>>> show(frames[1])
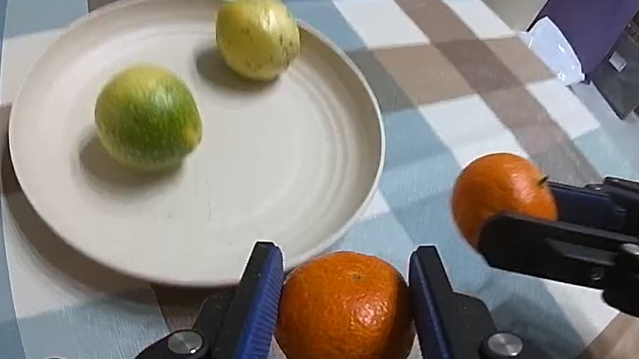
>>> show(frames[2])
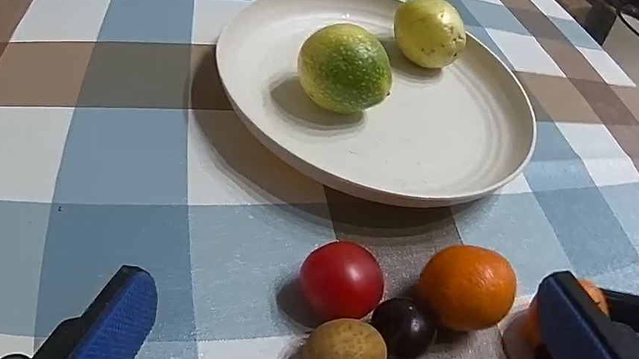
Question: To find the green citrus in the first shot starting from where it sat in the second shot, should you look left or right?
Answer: left

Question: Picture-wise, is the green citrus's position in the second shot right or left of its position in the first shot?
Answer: right

